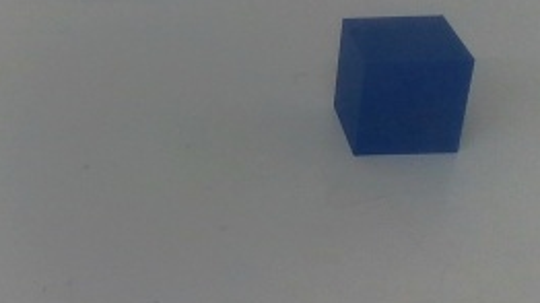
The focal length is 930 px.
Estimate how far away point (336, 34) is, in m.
0.587
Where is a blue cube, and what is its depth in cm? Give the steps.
Position in the image: (405, 56)
Edge pixels: (403, 17), (403, 153)
Apparent span = 153 - 17 = 136 px
True span ≈ 6.9 cm
Depth = focal length · true span / apparent span = 930 · 6.9 / 136 = 47.2 cm
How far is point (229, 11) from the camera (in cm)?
62.5
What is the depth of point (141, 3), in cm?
64.1
